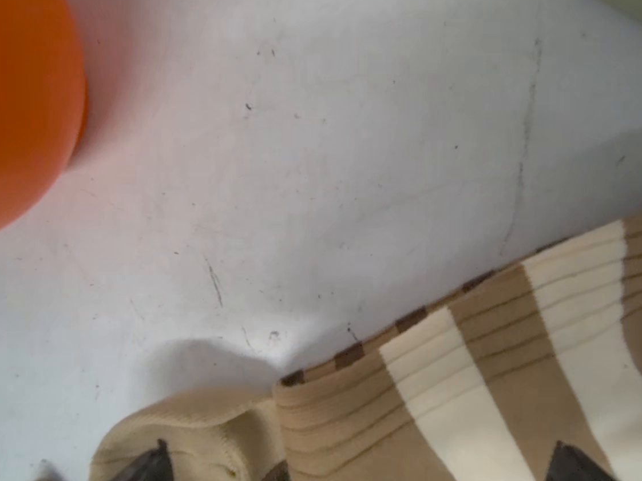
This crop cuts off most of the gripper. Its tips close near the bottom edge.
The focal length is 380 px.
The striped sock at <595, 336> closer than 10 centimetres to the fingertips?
Yes
